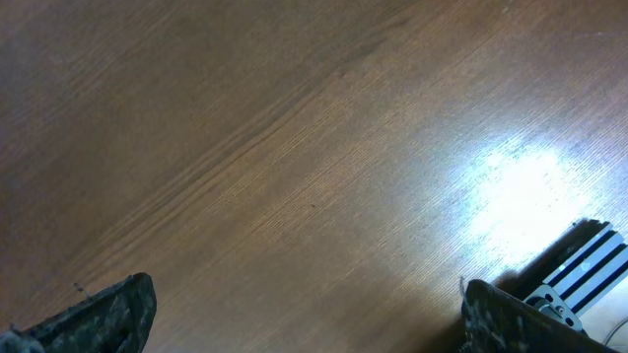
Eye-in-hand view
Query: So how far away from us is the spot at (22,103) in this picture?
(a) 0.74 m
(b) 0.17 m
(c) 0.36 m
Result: (c)
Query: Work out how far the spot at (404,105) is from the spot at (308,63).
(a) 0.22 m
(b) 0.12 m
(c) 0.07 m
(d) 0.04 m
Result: (b)
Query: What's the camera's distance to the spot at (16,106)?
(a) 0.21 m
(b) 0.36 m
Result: (b)
